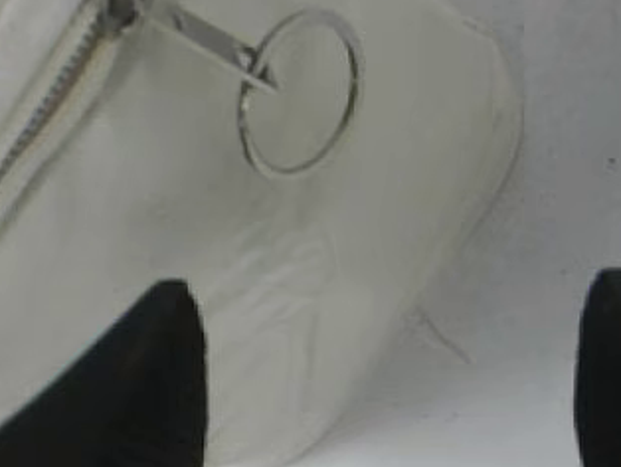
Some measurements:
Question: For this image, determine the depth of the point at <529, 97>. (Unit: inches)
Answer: 8.2 inches

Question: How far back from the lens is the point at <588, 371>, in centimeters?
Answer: 11.4 centimeters

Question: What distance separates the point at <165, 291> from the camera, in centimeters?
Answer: 11.6 centimeters

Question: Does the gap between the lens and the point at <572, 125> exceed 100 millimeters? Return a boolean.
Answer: True

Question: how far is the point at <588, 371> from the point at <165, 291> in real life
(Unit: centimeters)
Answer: 5.0 centimeters

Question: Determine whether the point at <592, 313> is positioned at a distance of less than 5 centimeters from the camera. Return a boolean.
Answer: False

